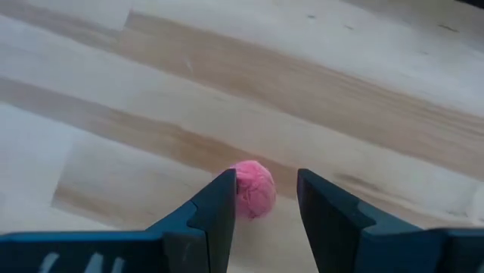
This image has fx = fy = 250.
In the pointing direction, the distance still to close between the jaws and the small pink ball is 0.011 m.
The in-plane displacement between the gripper axis and the small pink ball amounts to 0.006 m left and 0.010 m down.
